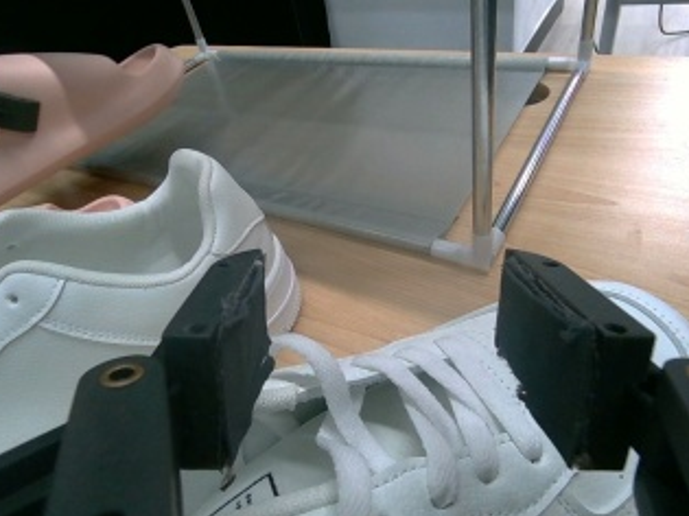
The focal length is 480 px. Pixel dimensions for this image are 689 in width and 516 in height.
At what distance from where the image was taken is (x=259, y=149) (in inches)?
16.64

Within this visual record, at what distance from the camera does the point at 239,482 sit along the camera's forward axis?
0.151m

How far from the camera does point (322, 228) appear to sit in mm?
328

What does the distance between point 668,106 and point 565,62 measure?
99 millimetres

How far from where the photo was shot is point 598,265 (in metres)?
0.259

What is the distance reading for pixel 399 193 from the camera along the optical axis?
336 millimetres

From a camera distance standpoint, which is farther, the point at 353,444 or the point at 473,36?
the point at 473,36

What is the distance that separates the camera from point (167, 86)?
0.379 metres

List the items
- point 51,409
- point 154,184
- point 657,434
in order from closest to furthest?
point 657,434 < point 51,409 < point 154,184

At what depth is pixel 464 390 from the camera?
13.9 centimetres

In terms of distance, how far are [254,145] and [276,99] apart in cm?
8.7

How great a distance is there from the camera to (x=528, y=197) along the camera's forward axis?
1.017ft

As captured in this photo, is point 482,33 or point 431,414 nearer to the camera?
point 431,414

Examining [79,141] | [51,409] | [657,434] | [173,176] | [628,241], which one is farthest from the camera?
[79,141]

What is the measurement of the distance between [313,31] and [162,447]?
1.824m

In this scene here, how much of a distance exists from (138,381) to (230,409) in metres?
0.016

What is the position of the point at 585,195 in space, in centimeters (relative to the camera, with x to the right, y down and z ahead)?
(15.3, -4.0, 30.1)

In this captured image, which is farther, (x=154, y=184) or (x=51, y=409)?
(x=154, y=184)

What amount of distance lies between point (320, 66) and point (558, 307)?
1.668 ft

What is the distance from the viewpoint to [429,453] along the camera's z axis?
11.9 centimetres

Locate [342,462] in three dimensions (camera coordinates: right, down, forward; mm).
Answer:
(0, 45, 106)

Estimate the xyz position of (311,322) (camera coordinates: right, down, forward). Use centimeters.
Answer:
(-1.9, 3.6, 27.0)

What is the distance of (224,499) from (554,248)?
8.64 inches
